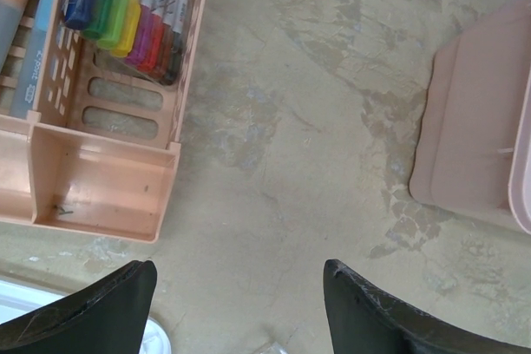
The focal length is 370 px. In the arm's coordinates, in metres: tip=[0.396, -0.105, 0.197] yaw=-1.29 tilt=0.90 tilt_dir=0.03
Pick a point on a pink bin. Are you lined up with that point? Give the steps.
Pink bin: at (500, 84)
Where the gripper would land, going straight down: (182, 239)
Gap right in the picture ≈ 0.228 m
Gap up in the picture ≈ 0.125 m
Picture right, in the arm's axes = (cos(yaw), sin(yaw)) = (cos(-1.29), sin(-1.29)) = (0.277, -0.961)
Picture up, in the arm's axes = (-sin(yaw), cos(yaw)) = (0.961, 0.277)
Move = gap right × picture right + gap up × picture up = 0.228 × (0.277, -0.961) + 0.125 × (0.961, 0.277) = (0.183, -0.184) m
Target = tip + move = (0.396, -0.105) + (0.183, -0.184) = (0.579, -0.289) m
Length of the move = √(0.183² + (-0.184)²) = 0.260 m
Lined up (within 0.02 m)? 0.260 ≥ 0.02, so no
